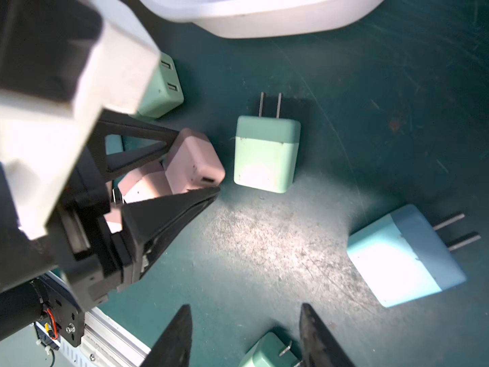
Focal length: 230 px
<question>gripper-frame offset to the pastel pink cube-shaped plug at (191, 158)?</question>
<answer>I can touch the pastel pink cube-shaped plug at (191, 158) with my fingertips by moving 4.2 cm to the left, 3.3 cm up and 10.4 cm forward.</answer>
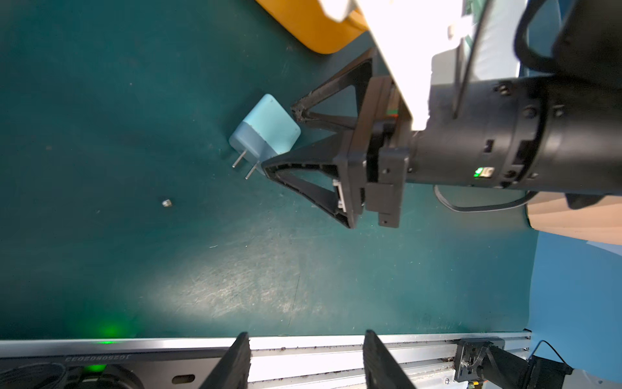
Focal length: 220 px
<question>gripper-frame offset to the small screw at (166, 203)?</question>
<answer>I can touch the small screw at (166, 203) with my fingertips by moving 10.4 cm to the left, 1.8 cm up and 8.3 cm forward.</answer>
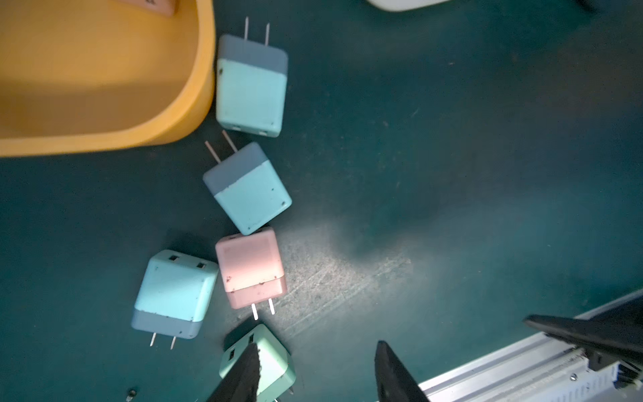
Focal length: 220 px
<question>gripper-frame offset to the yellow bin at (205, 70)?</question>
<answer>I can touch the yellow bin at (205, 70) with my fingertips by moving 4.7 cm to the left, 9.6 cm up and 4.6 cm forward.</answer>
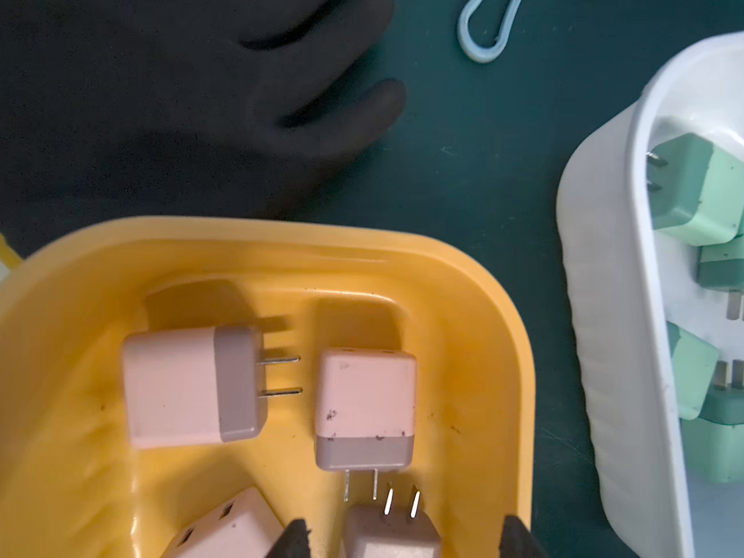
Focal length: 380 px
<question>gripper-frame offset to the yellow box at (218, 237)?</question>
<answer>I can touch the yellow box at (218, 237) with my fingertips by moving 5.3 cm to the left, 5.3 cm up and 4.3 cm forward.</answer>
